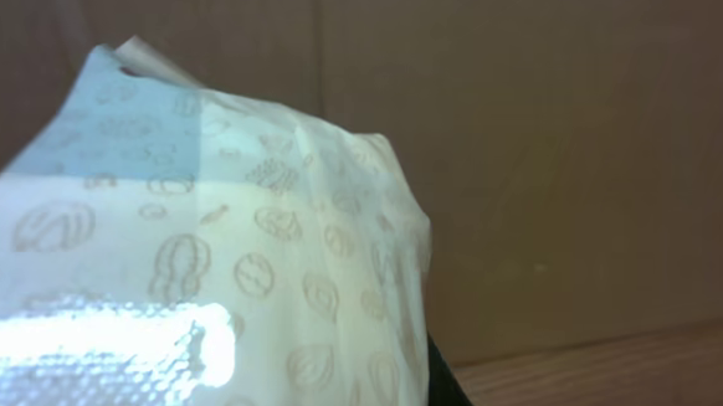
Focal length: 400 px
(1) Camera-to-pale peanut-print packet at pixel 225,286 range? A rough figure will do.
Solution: About 6 cm
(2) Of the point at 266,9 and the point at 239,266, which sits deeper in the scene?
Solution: The point at 266,9
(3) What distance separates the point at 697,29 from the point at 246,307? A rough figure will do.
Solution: About 37 cm
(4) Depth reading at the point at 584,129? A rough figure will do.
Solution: About 31 cm
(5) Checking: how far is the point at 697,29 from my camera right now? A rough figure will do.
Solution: About 29 cm
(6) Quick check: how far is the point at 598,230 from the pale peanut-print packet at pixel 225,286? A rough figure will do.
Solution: About 39 cm
